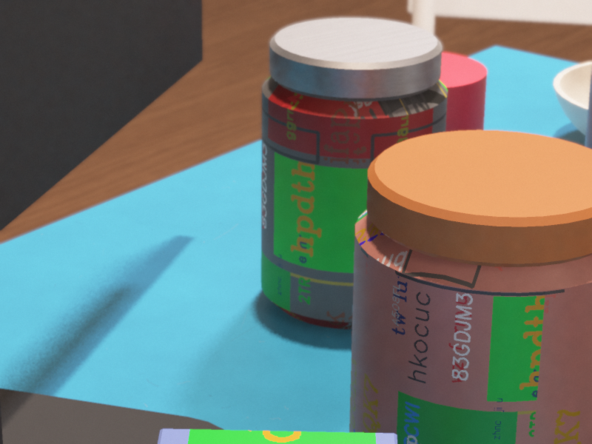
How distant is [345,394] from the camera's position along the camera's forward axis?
589 mm

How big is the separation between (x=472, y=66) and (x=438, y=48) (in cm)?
8.7

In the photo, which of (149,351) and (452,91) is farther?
(452,91)

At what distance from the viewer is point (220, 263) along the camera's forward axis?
0.696 meters

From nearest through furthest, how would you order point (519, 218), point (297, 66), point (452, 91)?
point (519, 218)
point (297, 66)
point (452, 91)

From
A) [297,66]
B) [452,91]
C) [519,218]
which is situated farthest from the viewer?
[452,91]

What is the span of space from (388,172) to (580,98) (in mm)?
408

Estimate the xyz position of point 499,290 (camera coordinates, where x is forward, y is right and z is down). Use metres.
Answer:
(0.446, 0.056, 0.019)

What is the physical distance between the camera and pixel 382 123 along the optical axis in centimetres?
60.1

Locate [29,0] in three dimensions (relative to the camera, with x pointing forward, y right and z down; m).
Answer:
(0.522, -0.086, -0.071)

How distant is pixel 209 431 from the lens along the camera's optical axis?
0.420 metres

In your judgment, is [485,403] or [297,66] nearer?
[485,403]

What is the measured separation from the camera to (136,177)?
3.001 metres

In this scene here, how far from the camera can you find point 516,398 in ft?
1.505

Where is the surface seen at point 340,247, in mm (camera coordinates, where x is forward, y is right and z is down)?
(619, 17, 10)

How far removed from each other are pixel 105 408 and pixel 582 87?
40.0 centimetres

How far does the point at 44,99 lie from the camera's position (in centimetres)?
54.2

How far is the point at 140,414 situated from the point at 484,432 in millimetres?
139

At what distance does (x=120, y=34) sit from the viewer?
0.602 m

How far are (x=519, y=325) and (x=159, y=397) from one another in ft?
0.586

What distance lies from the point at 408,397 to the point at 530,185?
70 mm

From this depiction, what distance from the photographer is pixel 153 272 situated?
0.686 meters

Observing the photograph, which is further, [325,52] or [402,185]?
[325,52]
